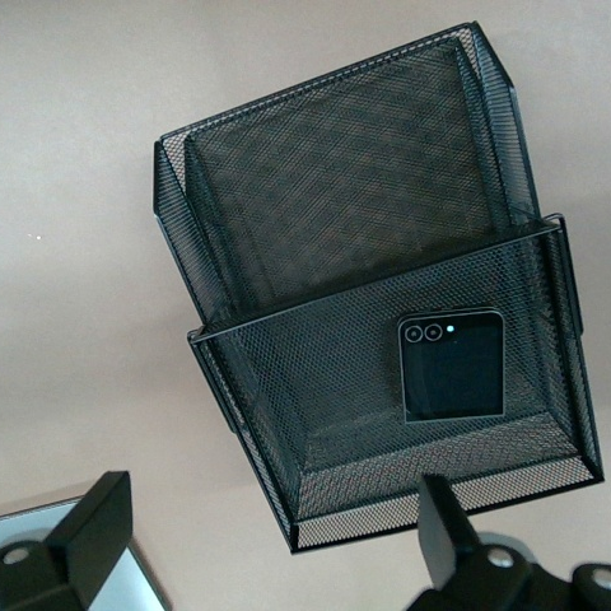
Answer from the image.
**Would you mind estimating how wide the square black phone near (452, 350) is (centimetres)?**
7.0 cm

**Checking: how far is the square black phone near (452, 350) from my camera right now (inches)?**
13.3 in

